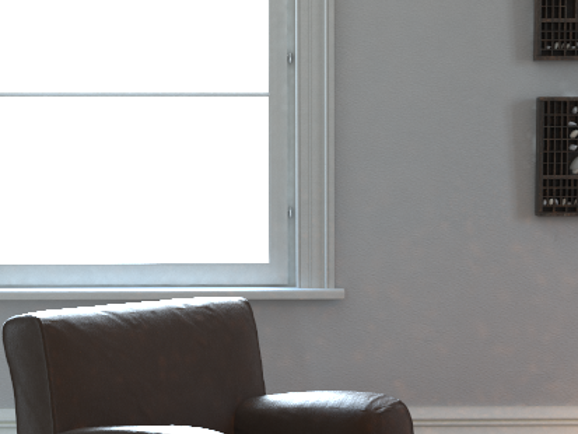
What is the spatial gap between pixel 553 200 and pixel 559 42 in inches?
21.6

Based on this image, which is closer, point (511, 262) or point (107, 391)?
point (107, 391)

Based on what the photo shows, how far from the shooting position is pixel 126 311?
3.36m

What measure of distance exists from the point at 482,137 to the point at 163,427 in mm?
1896

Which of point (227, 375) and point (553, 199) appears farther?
point (553, 199)

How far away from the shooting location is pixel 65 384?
124 inches

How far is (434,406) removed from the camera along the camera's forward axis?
4368 millimetres

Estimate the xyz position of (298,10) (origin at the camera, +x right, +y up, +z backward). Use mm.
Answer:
(35, 721, -4338)

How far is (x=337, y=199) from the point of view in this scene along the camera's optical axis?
436 cm

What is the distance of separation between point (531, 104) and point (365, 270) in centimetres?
83

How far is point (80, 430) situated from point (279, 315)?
1.38 m

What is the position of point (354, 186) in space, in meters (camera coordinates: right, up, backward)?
(0.23, 0.11, -4.36)

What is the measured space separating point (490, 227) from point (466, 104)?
0.44 meters

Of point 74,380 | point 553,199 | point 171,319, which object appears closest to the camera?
point 74,380

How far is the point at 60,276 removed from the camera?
440cm

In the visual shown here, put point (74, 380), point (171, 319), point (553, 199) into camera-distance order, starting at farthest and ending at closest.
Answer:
point (553, 199), point (171, 319), point (74, 380)

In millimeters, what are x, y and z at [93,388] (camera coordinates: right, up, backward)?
(-502, -440, -3187)

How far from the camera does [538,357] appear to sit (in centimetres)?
437

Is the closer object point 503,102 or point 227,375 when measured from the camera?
point 227,375

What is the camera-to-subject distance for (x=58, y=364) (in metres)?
3.14

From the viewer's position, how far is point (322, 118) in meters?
4.33

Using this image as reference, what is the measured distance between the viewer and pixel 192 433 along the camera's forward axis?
2.85 m

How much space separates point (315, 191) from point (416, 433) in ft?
3.02
